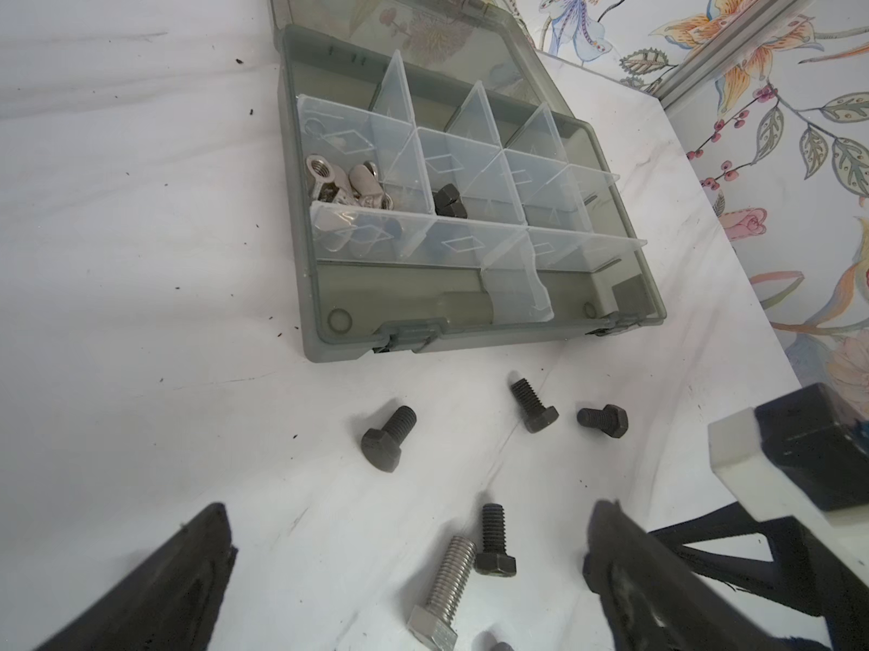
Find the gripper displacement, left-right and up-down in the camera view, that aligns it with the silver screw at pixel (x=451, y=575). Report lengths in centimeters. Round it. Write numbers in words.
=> Two centimetres to the right; eleven centimetres down.
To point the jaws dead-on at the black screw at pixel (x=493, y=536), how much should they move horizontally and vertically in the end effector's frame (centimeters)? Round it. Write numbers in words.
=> Five centimetres to the right; eleven centimetres down.
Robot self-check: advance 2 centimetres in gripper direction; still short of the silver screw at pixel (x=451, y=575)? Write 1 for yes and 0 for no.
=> 1
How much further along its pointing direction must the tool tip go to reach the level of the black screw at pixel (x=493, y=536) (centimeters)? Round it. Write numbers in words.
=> Seven centimetres.
